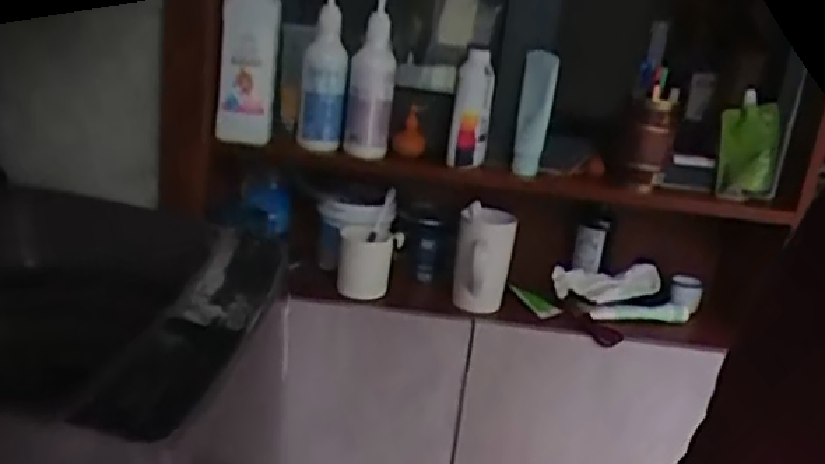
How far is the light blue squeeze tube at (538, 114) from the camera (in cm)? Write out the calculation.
Edge pixels: (544, 49), (525, 178)
Actual size ≈ 19.7 cm
Size in the image = sqrt((544 - 525)^2 + (178 - 49)^2) = 130 px
Focal length ≈ 800 px
Distance from the camera = focal length * actual size / size in the image = 800 * 19.7 / 130 = 121.2 cm
